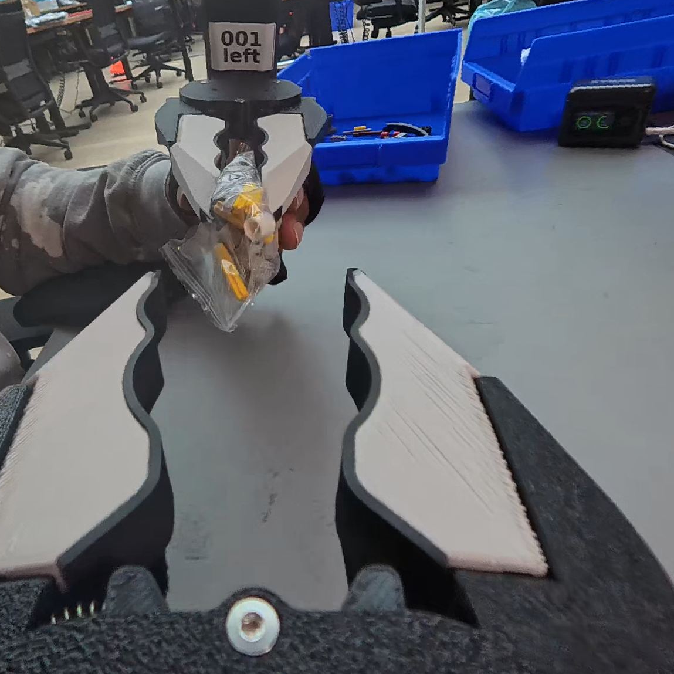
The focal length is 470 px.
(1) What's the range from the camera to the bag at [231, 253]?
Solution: 16.5 centimeters.
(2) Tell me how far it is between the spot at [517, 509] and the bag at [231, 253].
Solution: 12.4 centimeters.
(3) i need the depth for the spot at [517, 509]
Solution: 7.5 centimeters.
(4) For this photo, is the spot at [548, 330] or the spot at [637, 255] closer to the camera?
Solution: The spot at [548, 330].
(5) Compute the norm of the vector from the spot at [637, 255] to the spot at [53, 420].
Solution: 41.6 centimeters.
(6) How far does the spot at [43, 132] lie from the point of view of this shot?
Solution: 349.6 centimeters.
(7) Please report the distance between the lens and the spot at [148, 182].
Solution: 34.9 centimeters.
